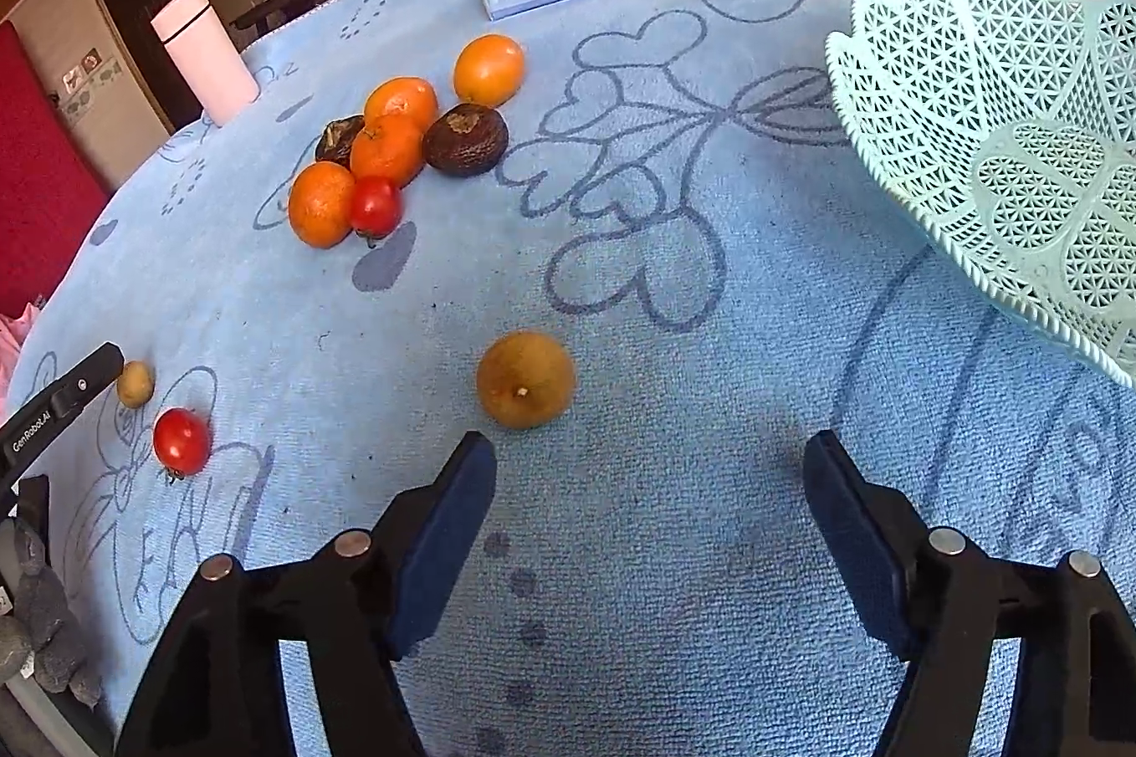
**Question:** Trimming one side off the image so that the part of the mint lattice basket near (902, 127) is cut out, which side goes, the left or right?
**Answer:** Right.

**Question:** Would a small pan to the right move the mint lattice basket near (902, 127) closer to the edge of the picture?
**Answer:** No.

